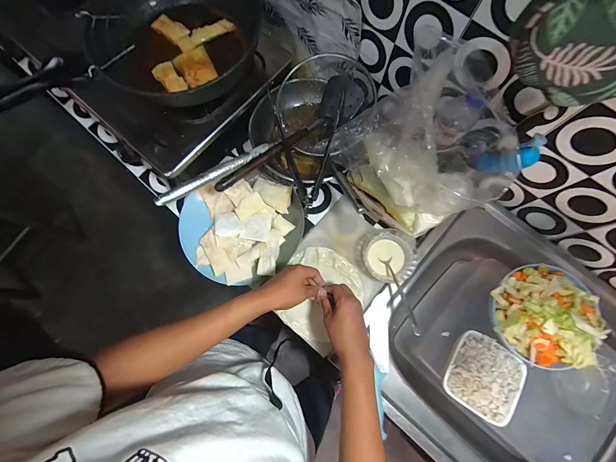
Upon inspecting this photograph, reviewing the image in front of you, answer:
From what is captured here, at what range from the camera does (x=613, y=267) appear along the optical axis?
1.765ft

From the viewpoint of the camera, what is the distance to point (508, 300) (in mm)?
479

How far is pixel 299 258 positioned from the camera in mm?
606

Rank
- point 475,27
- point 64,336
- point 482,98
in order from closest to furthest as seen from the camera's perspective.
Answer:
point 475,27, point 482,98, point 64,336

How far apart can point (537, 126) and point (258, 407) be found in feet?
1.881

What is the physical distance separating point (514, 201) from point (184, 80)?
2.396 ft

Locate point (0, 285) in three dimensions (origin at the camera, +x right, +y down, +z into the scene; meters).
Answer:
(-1.361, 0.242, 1.200)

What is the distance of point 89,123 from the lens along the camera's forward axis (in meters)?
0.707

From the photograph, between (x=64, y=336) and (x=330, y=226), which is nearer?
(x=330, y=226)

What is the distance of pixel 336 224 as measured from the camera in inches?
24.77

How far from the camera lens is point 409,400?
0.545 meters

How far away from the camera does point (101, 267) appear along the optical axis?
147.2 cm

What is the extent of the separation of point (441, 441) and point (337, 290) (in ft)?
1.158

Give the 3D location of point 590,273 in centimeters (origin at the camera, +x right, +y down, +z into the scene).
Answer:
(60.6, 9.1, 58.2)

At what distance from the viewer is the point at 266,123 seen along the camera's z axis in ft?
2.046

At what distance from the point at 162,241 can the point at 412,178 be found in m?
1.541

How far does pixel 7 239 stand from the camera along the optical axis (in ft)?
3.995

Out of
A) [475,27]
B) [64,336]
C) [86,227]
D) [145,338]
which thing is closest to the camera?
[145,338]

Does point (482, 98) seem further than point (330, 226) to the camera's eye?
No

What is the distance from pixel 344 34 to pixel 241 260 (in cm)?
52.1

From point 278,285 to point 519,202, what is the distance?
21.32 inches

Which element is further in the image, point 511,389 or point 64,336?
point 64,336

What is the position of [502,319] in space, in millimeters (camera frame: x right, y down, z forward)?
(338, 154, 474)
